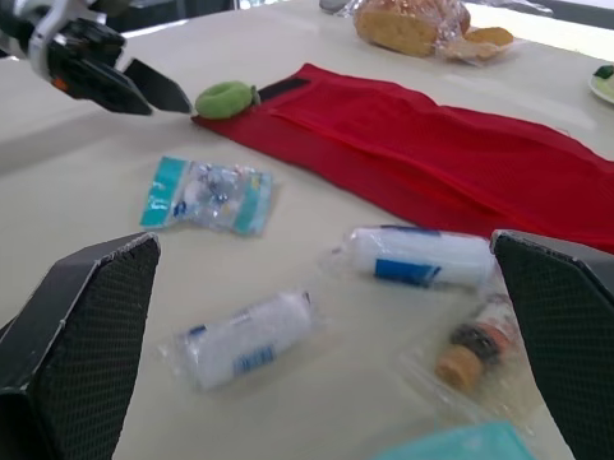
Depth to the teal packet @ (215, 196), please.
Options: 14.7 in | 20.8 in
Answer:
14.7 in
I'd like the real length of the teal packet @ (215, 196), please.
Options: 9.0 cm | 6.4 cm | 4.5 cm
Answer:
9.0 cm
